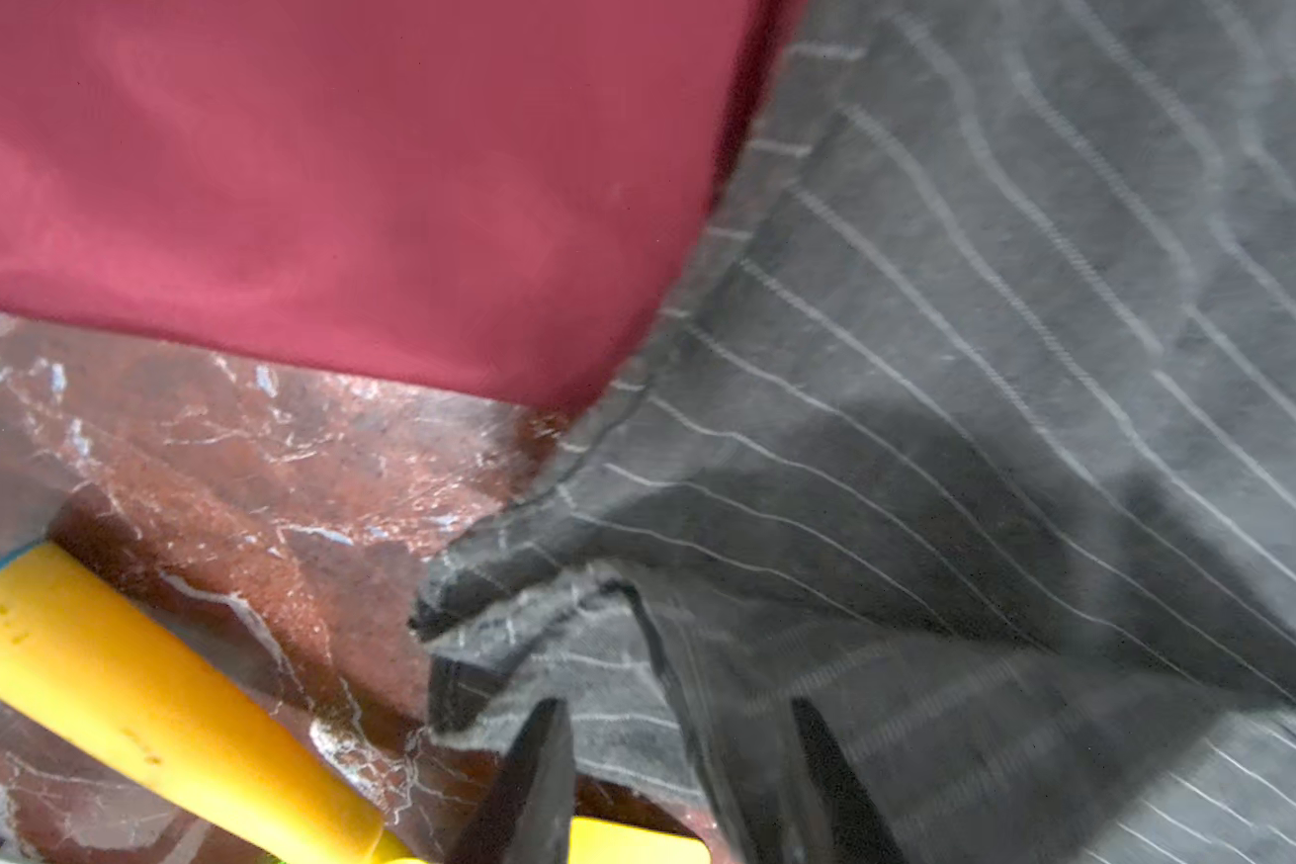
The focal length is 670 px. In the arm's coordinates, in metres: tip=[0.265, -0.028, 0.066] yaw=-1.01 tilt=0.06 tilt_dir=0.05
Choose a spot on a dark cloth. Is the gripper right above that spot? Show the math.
Dark cloth: pixel (1106, 444)
Where the gripper would land: (665, 555)
Gap right in the picture ≈ 0.084 m
Gap up in the picture ≈ 0.019 m
Picture right, in the arm's axes = (cos(yaw), sin(yaw)) = (cos(-1.01), sin(-1.01)) = (0.532, -0.847)
Picture up, in the arm's axes = (-sin(yaw), cos(yaw)) = (0.847, 0.532)
Move = gap right × picture right + gap up × picture up = 0.084 × (0.532, -0.847) + 0.019 × (0.847, 0.532) = (0.061, -0.061) m
Target = tip + move = (0.265, -0.028) + (0.061, -0.061) = (0.326, -0.089) m
Length of the move = √(0.061² + (-0.061)²) = 0.086 m
Lined up (within 0.02 m)? 0.086 ≥ 0.02, so no
